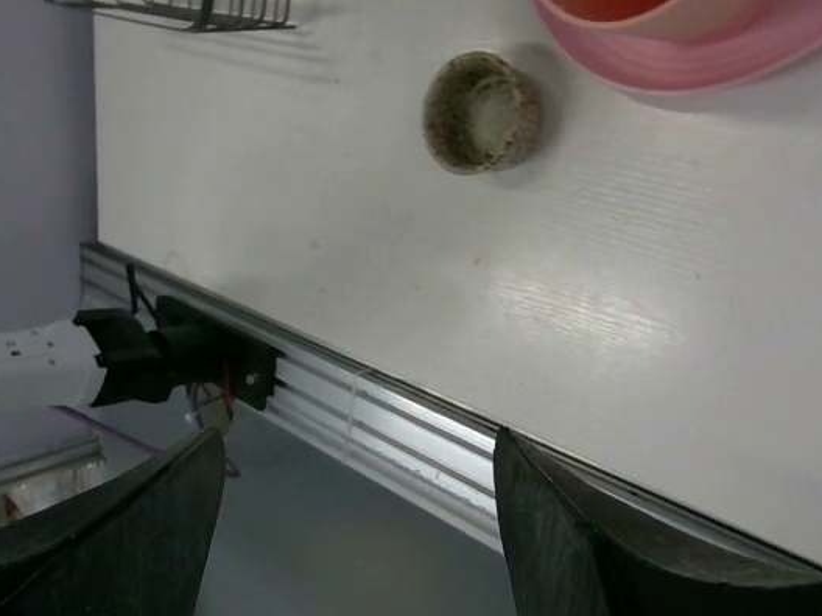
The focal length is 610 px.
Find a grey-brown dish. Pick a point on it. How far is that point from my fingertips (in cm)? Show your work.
Where the fingertips would meet: pixel (355, 443), depth ≈ 14.9 cm
Grey-brown dish: pixel (481, 105), depth ≈ 40.9 cm
Forward = object depth - fingertip depth = 40.9 - 14.9 = 26.0 cm
Right of the fingertips ≈ 7.5 cm
Down from the fingertips ≈ -19.4 cm
Total distance = √(forward² + right² + down²) = √(26.0² + 7.5² + (-19.4)²) = 33.3 cm
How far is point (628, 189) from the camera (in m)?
0.365
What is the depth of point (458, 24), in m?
0.413
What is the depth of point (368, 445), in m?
0.544
